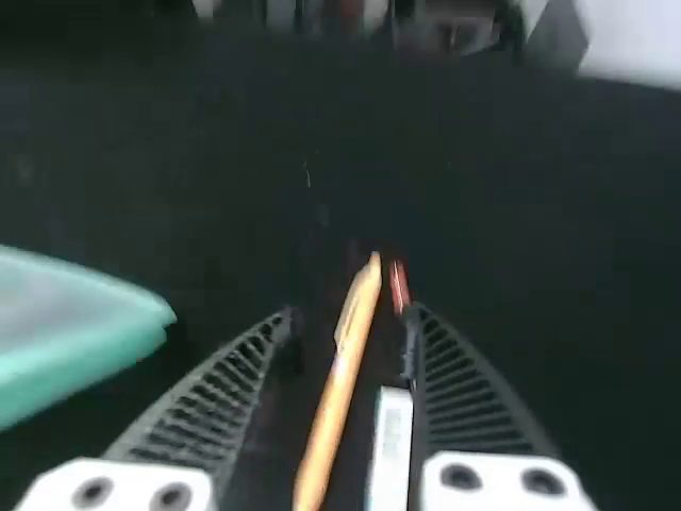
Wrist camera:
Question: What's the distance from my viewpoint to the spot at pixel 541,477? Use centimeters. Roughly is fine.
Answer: The camera is 8 centimeters from the spot at pixel 541,477.

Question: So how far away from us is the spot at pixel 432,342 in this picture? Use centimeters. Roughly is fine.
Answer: Looks like 11 centimeters.

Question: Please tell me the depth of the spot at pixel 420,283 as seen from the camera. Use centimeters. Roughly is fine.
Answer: Looks like 31 centimeters.

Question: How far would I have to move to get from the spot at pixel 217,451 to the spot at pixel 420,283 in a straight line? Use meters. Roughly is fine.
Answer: They're about 0.23 meters apart.

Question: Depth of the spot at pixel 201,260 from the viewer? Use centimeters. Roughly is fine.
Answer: Looks like 30 centimeters.

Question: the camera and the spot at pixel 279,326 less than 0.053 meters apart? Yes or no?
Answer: no

